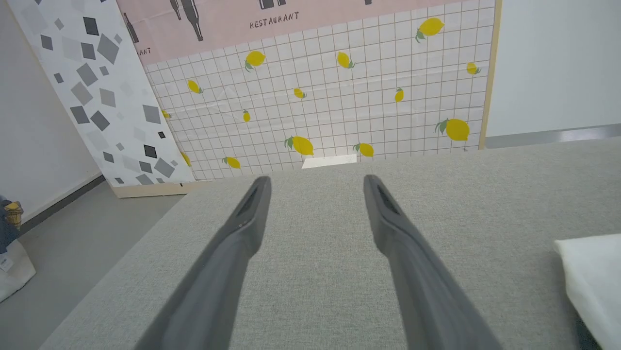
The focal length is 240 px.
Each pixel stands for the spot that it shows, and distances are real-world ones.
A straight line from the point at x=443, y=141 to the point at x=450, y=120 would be 9 centimeters long.
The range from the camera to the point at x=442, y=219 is 28 centimeters.
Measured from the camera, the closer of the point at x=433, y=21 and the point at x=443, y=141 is the point at x=433, y=21.
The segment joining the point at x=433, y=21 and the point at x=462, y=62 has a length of 17 centimeters.
